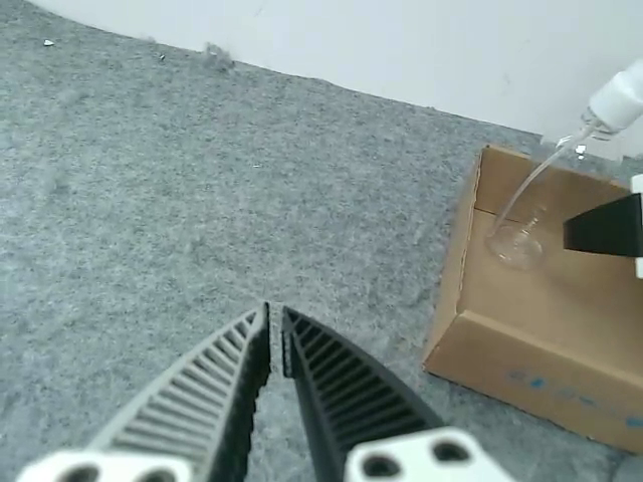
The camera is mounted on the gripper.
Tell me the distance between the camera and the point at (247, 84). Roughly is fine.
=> The estimated depth of the point at (247, 84) from the camera is 408 millimeters.
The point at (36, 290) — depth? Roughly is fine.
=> The point at (36, 290) is at a depth of 240 millimeters.
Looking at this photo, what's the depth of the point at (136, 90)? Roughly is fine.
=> In this image, the depth of the point at (136, 90) is roughly 388 millimeters.
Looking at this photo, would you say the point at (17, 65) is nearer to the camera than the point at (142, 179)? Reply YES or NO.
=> NO
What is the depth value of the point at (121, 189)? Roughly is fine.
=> From the viewpoint of this photo, the point at (121, 189) is 303 millimeters away.
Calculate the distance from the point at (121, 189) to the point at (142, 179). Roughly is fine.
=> The real-world distance between the point at (121, 189) and the point at (142, 179) is approximately 17 millimeters.
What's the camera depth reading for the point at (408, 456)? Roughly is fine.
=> The camera sees the point at (408, 456) at a depth of 70 millimeters.
